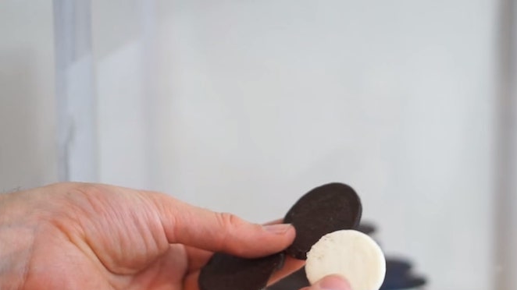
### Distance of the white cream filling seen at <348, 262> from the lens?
About 388 mm

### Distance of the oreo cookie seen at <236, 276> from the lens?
About 437 mm

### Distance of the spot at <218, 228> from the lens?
About 429 mm

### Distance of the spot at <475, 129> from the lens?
About 539 mm

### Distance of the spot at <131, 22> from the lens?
About 541 mm

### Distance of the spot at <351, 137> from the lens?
About 549 mm

